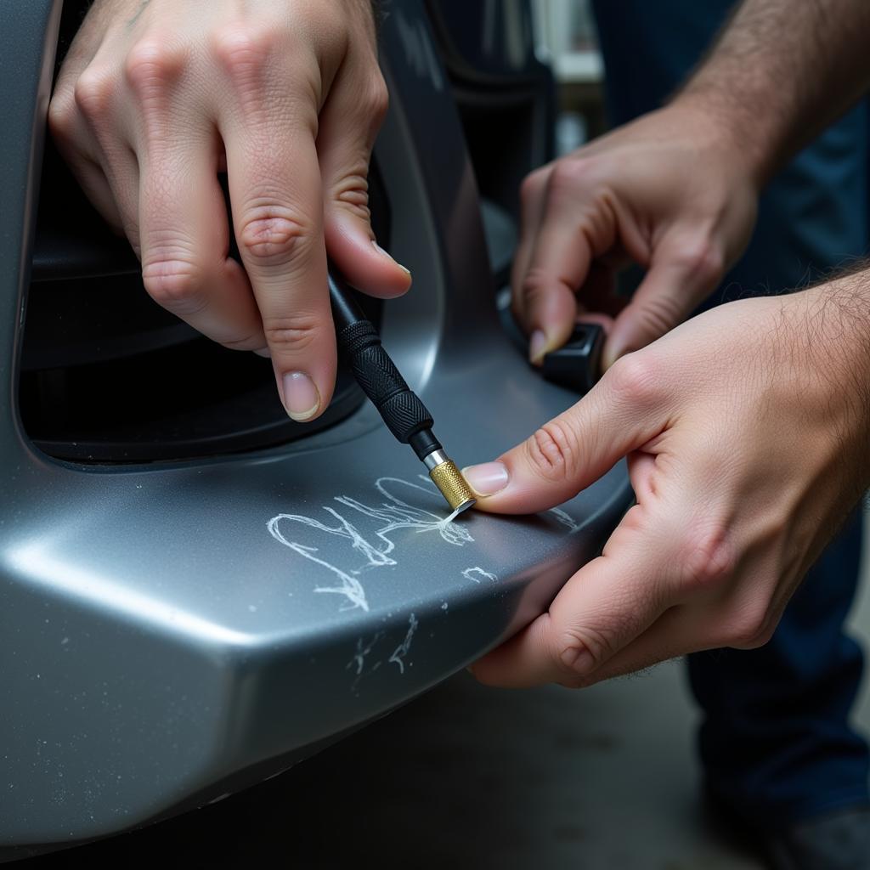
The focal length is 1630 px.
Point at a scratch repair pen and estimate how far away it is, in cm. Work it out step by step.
Pixel: (393, 393)
Opposite edges: (329, 272), (465, 510)
Apparent size = √((465 - 329)² + (510 - 272)²) = 274 px
Actual size ≈ 8.2 cm
Depth = focal length · actual size / apparent size = 1630 · 8.2 / 274 = 48.8 cm
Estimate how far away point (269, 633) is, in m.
0.41
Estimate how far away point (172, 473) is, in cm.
47.6
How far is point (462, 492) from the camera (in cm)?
48.9
